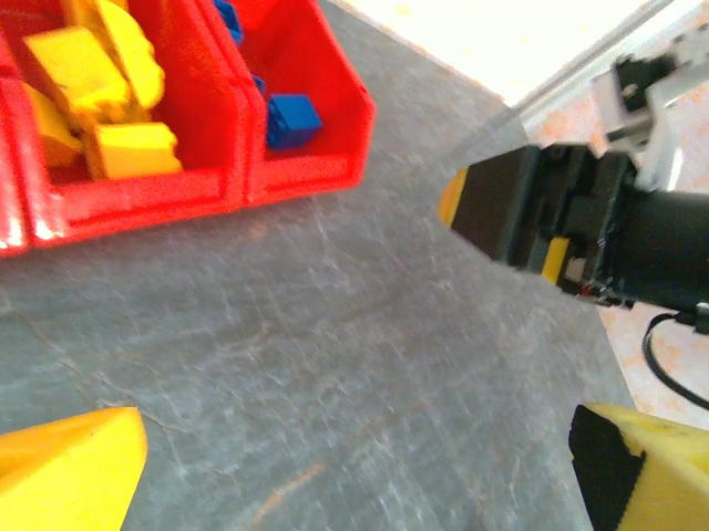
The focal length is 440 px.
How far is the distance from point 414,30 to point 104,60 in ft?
1.676

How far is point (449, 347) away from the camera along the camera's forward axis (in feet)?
1.328

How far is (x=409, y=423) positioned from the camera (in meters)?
0.338

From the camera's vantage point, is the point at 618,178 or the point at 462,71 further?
the point at 462,71

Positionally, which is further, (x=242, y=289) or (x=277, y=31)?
(x=277, y=31)

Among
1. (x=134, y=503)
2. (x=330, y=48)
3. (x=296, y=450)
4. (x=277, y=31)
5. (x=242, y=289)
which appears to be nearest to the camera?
(x=134, y=503)

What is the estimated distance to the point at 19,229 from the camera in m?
0.193

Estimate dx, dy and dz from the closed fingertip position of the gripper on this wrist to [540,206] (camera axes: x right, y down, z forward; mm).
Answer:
(90, -63, 114)

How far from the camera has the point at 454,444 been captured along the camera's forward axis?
1.177 ft

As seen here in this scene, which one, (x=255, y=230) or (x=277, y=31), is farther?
(x=277, y=31)

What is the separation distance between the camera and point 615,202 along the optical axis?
193mm

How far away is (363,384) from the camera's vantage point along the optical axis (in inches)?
12.85

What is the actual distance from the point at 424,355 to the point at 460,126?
37.4 cm

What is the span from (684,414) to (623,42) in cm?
57.1

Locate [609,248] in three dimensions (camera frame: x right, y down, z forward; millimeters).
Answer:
(123, -9, 204)

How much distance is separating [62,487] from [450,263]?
0.421m

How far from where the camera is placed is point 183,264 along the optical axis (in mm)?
277

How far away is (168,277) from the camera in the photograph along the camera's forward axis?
10.55 inches

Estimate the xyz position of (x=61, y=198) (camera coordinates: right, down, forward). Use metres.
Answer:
(-0.135, -0.032, 0.202)

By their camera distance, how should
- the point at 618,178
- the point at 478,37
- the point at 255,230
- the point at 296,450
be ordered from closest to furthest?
the point at 618,178, the point at 296,450, the point at 255,230, the point at 478,37

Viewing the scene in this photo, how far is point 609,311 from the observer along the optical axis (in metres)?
0.675

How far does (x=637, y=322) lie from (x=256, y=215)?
23.76 inches

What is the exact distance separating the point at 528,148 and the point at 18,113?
22.3 centimetres

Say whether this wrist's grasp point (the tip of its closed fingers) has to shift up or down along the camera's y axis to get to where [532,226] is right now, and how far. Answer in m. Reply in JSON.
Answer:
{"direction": "up", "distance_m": 0.054}

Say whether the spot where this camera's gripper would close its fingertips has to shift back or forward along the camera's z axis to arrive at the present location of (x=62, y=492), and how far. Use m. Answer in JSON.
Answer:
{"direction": "back", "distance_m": 0.023}

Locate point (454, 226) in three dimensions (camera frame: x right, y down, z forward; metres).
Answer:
(0.056, -0.021, 0.232)

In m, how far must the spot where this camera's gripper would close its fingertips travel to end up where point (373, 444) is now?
0.236
